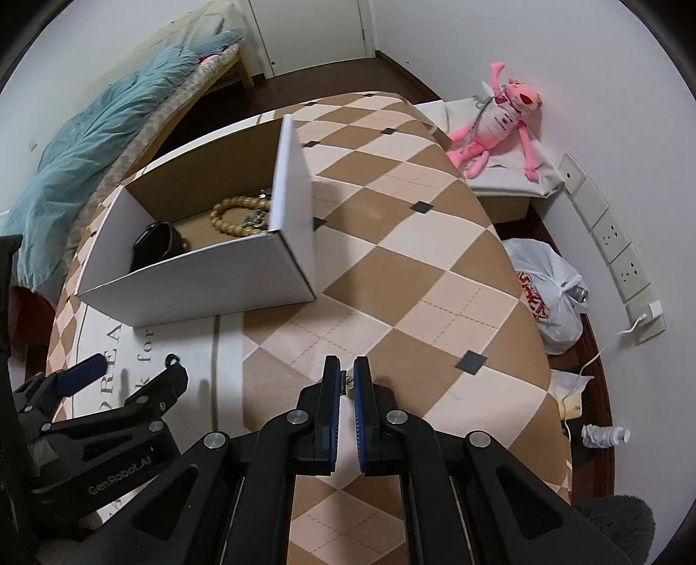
**Question:** What distance separates the surface at (x=479, y=196) from the camera, in centimeters? Answer in JSON.
**Answer:** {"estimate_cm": 52.7}

**Question:** What's the camera depth reading for the surface at (x=499, y=124), in centimeters? Answer in JSON.
**Answer:** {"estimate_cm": 48.8}

**Question:** Tell me how far into the scene the surface at (x=549, y=289) sits, measured from the camera. Answer in centimeters. Answer in JSON.
**Answer:** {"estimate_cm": 40.4}

**Question:** For this image, is the camera closer to the surface at (x=432, y=167) or not, when compared with the surface at (x=509, y=333)? Answer in JSON.
**Answer:** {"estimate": false}

**Question:** Is the surface at (x=279, y=132) in front of the surface at (x=434, y=79), as seen from the camera? Answer in JSON.
**Answer:** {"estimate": true}

**Question:** Please determine how far apart the surface at (x=499, y=124) and the surface at (x=432, y=167) are. Answer in centimeters. Answer in JSON.
**Answer:** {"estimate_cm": 52.0}

